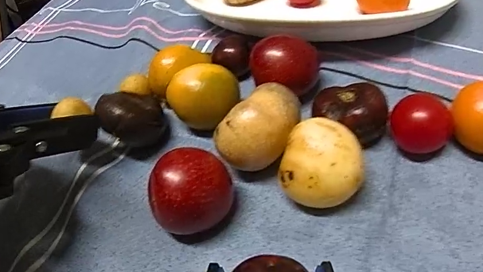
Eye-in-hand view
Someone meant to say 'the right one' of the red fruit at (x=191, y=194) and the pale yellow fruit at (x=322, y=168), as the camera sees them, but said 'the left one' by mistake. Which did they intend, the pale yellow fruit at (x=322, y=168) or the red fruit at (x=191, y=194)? The pale yellow fruit
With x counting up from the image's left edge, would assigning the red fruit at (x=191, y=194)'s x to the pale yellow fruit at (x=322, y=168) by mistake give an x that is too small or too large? Too small
